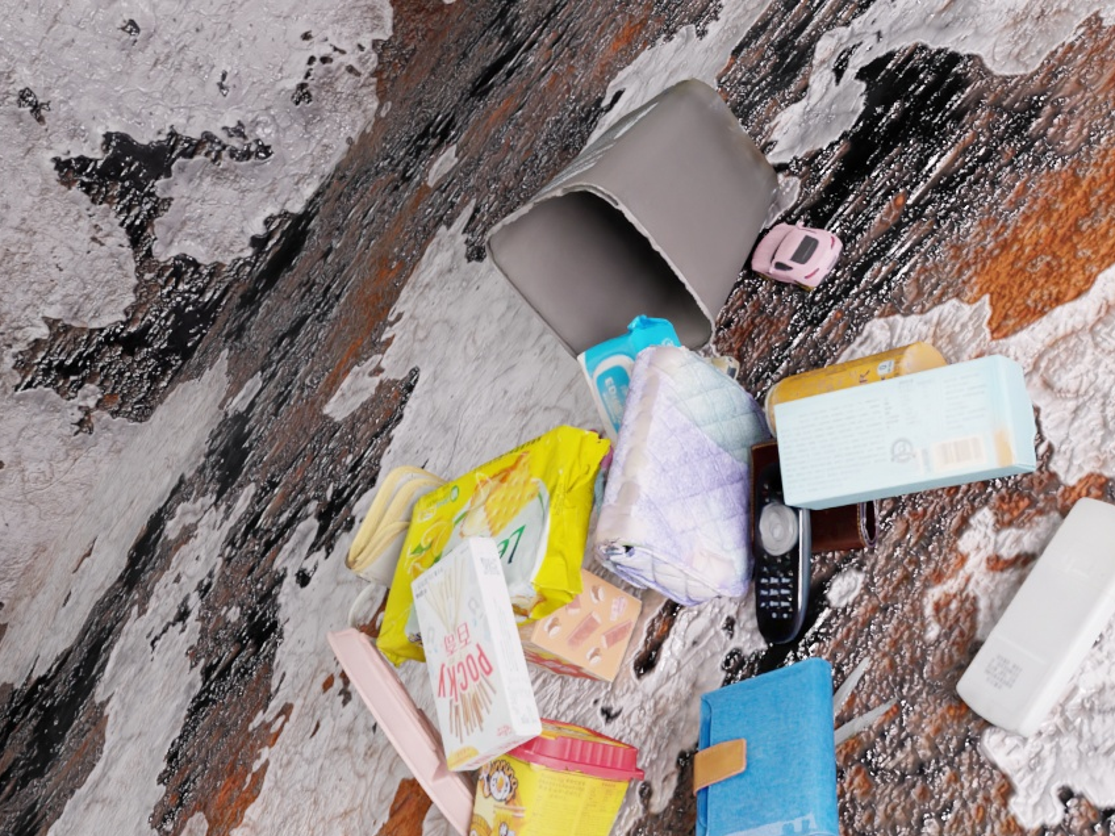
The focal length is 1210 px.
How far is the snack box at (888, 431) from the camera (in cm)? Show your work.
Opposite edges: (779, 456), (1032, 409)
Physical size ≈ 17.8 cm
Apparent size = √((1032 − 779)² + (456 − 409)²) = 257 px
Distance from the camera = focal length × physical size / apparent size = 1210 × 17.8 / 257 = 83.8 cm
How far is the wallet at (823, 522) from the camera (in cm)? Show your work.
Opposite edges: (749, 467), (873, 543)
Physical size ≈ 11.2 cm
Apparent size = √((873 − 749)² + (543 − 467)²) = 145 px
Distance from the camera = focal length × physical size / apparent size = 1210 × 11.2 / 145 = 93.5 cm
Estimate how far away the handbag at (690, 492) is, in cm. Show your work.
Opposite edges: (719, 370), (665, 597)
Physical size ≈ 19.0 cm
Apparent size = √((719 − 665)² + (597 − 370)²) = 233 px
Distance from the camera = focal length × physical size / apparent size = 1210 × 19.0 / 233 = 98.7 cm
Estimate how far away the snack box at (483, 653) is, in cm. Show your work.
Opposite edges: (445, 555), (495, 758)
Physical size ≈ 15.8 cm
Apparent size = √((495 − 445)² + (758 − 555)²) = 209 px
Distance from the camera = focal length × physical size / apparent size = 1210 × 15.8 / 209 = 91.5 cm
